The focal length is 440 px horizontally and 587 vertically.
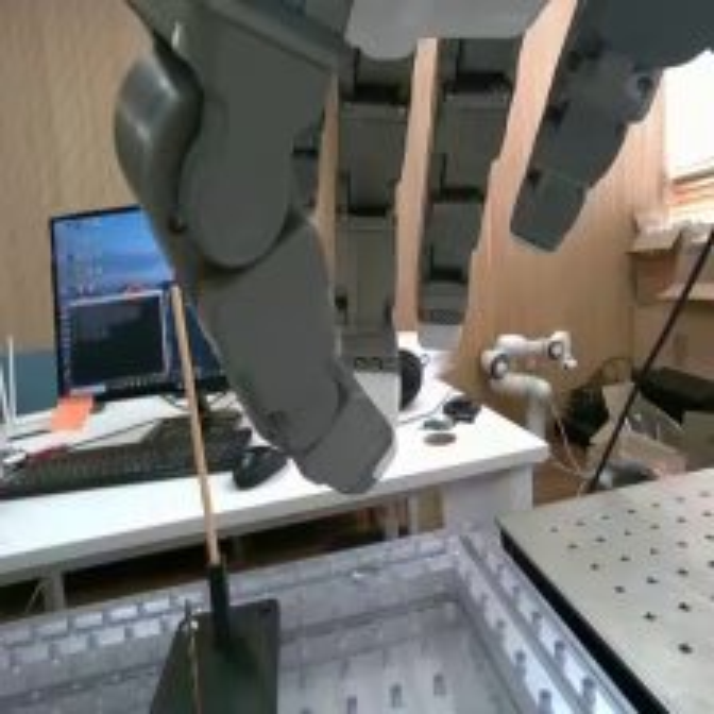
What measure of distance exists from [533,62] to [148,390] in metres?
2.810

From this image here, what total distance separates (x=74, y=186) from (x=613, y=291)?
3.378 meters

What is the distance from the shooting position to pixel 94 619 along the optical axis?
0.322 meters

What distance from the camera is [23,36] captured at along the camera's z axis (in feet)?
7.717

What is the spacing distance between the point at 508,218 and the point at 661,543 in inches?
104.18

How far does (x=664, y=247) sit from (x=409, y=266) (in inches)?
61.33

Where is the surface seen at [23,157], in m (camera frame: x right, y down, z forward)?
(-1.865, -0.824, 2.392)

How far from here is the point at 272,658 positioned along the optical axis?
0.260 meters

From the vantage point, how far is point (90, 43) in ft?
7.853

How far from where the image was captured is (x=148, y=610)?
32.6 cm

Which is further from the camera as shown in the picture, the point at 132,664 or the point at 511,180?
the point at 511,180

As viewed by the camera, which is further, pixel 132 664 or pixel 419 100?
pixel 419 100

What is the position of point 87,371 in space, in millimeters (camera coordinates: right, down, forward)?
(-600, 26, 948)

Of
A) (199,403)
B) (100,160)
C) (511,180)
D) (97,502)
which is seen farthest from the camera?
(511,180)

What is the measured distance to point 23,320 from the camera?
242.6 cm

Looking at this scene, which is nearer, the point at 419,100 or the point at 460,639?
the point at 460,639

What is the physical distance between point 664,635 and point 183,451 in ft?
2.546

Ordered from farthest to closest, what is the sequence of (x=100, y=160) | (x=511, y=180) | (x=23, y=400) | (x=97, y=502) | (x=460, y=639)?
(x=511, y=180), (x=100, y=160), (x=23, y=400), (x=97, y=502), (x=460, y=639)

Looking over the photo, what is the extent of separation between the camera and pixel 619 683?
245 millimetres

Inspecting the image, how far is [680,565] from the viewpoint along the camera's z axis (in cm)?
30.8

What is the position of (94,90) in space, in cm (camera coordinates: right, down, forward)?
(-149.3, -111.4, 241.4)

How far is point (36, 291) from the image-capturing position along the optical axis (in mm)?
2430

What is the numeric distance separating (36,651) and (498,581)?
0.325 m
